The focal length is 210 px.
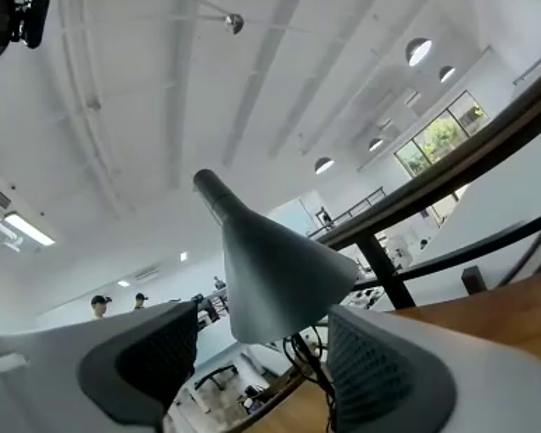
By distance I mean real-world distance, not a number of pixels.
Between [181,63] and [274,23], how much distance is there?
5.142 feet

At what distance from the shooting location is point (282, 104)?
14.335 ft

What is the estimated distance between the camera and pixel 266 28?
8.646ft

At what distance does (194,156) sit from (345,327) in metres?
4.762

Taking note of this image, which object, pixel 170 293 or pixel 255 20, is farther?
pixel 170 293

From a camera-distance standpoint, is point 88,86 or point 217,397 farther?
point 217,397

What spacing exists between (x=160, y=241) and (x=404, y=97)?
798.8 centimetres

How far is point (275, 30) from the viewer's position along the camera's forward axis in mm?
2693

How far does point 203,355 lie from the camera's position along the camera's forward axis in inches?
47.17

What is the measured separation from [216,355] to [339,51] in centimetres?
495.1

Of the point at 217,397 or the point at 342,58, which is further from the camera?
the point at 342,58

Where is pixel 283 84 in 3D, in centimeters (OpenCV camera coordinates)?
(30.3, -269.2, 386.8)

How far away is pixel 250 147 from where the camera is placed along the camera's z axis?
5.177 metres

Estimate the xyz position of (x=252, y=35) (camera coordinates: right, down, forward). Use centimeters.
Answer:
(-23.3, -281.6, 263.7)

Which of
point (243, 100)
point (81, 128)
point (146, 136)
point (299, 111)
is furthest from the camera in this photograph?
point (299, 111)

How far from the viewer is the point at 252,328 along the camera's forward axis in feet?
0.517

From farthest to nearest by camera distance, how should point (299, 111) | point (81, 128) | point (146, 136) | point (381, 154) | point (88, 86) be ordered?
point (381, 154)
point (299, 111)
point (146, 136)
point (81, 128)
point (88, 86)

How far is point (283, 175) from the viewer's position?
6349mm

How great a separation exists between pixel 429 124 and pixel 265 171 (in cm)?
563.4

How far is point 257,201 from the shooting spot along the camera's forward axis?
237.46 inches

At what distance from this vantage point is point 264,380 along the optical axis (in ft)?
7.872

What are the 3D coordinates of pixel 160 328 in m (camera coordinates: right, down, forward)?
(-0.038, 0.040, 0.065)

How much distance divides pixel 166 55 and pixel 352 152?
254.00 inches
